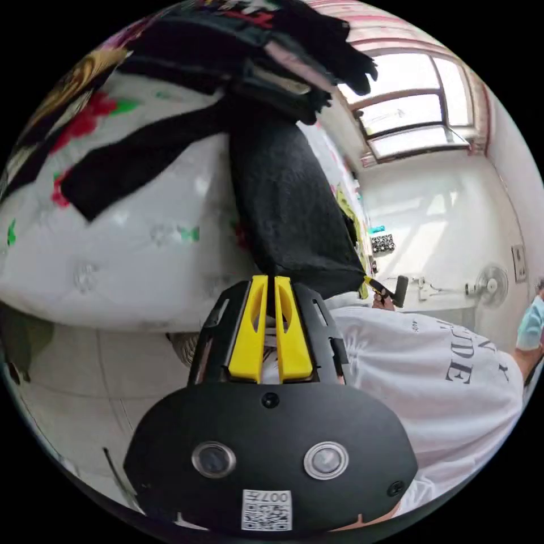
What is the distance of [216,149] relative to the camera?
9.63 inches

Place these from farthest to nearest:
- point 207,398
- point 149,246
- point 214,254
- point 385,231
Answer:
point 385,231 → point 214,254 → point 149,246 → point 207,398

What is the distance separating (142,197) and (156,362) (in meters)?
0.878

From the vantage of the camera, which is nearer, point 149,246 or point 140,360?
point 149,246

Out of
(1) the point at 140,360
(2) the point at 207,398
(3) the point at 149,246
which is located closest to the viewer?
(2) the point at 207,398

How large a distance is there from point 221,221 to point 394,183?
2313 millimetres

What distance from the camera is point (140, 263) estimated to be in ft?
0.474

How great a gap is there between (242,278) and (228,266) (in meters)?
0.031

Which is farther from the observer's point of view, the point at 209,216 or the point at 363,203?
the point at 363,203

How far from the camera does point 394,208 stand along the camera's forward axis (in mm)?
1519

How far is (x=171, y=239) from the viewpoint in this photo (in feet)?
0.582

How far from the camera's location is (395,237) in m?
1.520

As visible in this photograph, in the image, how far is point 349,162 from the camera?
1599 millimetres

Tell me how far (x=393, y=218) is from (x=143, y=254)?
223.0cm

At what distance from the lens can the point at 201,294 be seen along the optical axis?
201 mm

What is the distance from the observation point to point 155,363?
0.638 meters

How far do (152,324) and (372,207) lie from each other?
7.583 ft

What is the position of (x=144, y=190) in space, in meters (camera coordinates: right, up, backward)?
(-0.170, 0.113, -0.151)

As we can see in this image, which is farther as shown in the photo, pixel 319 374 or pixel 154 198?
pixel 154 198

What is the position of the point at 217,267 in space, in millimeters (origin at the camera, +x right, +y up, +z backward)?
(-82, 13, -225)

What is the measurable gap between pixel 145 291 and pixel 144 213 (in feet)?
0.320

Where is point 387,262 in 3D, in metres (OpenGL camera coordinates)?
(1.343, 0.164, -1.579)

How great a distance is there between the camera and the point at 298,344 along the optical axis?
71 millimetres
